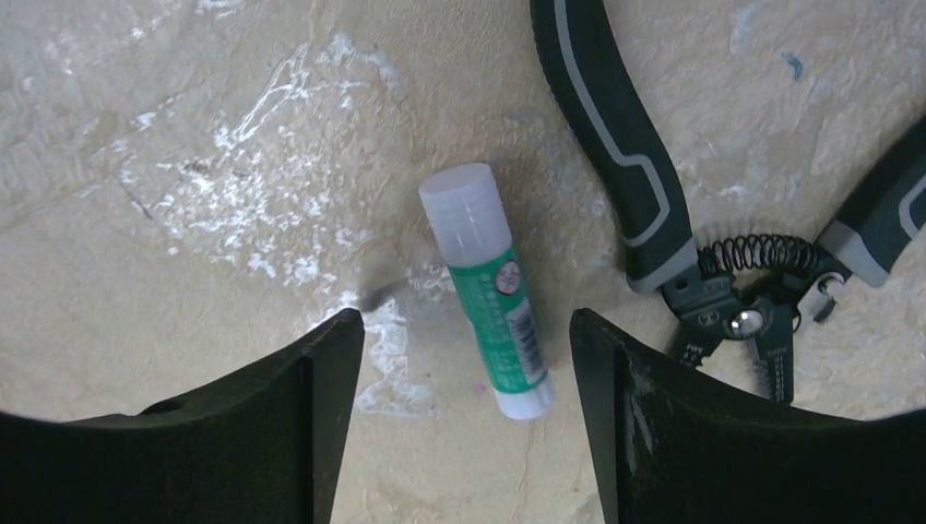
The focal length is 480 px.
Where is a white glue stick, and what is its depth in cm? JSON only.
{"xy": [461, 199], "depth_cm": 12.0}
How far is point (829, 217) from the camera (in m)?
0.135
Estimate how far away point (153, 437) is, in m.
0.066
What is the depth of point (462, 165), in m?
0.133
